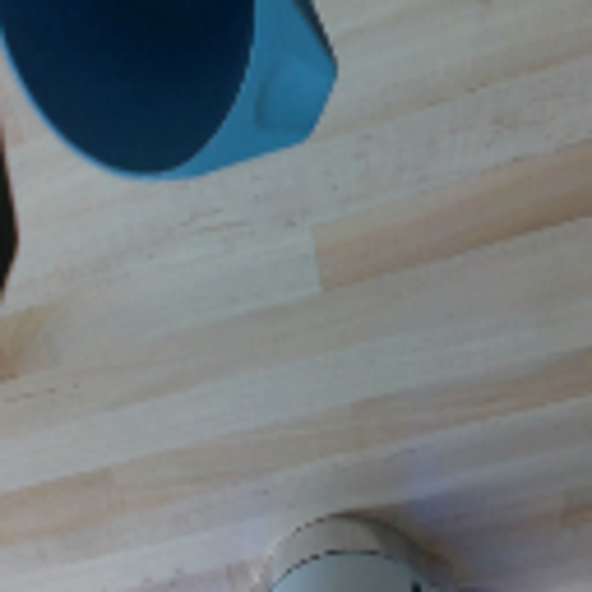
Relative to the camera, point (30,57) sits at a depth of 18.3 centimetres.
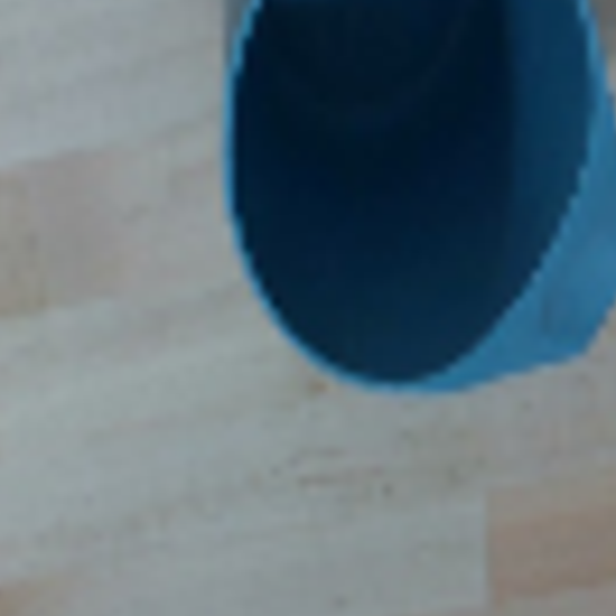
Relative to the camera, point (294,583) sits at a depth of 39.5 centimetres.
